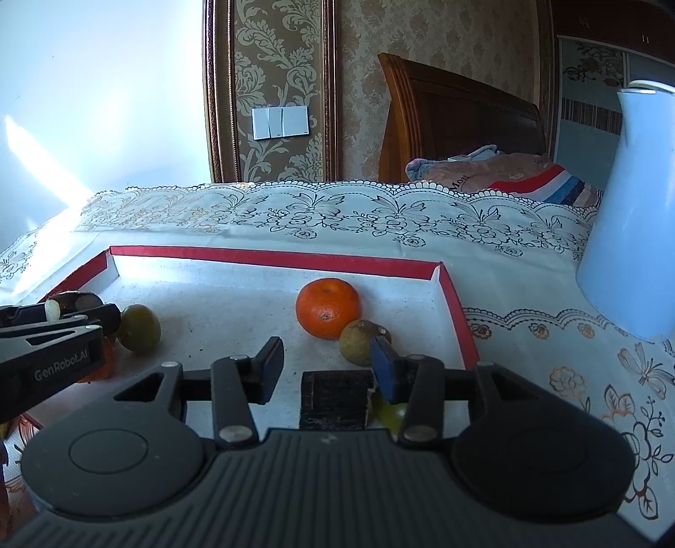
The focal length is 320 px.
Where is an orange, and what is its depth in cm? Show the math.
Pixel: (329, 303)
Edges: (304, 329), (349, 284)
Size in the image = sqrt((349 - 304)**2 + (329 - 284)**2) = 64 px
True size ~ 4.2 cm
Distance = focal length * true size / size in the image = 320 * 4.2 / 64 = 21.0 cm
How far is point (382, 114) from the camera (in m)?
1.08
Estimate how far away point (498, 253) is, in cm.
31.9
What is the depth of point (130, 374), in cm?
17.2
